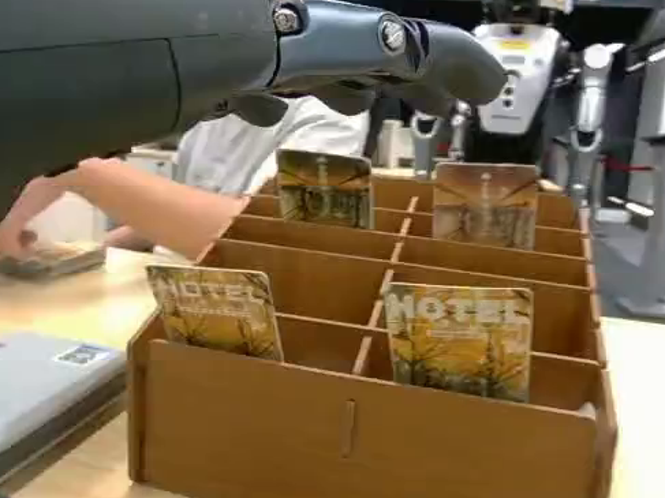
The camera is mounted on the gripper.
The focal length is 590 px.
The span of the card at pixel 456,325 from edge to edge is 5.2 cm.
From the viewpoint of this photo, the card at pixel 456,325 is 21.6 cm away.
